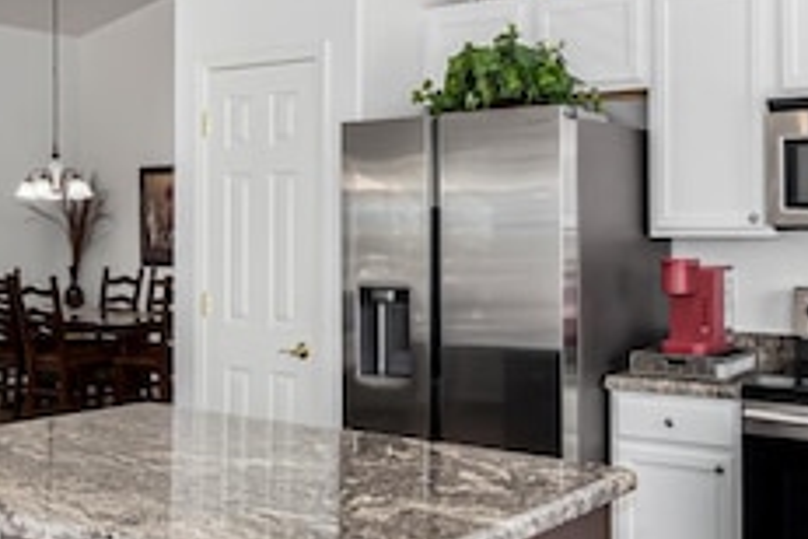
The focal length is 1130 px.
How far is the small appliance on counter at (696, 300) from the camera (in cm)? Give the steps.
Endpoints: (696, 258), (696, 356)
Actual size ≈ 32.9 cm
Size in the image = 356 − 258 = 98 px
Distance = focal length × actual size / size in the image = 1130 × 32.9 / 98 = 379.4 cm
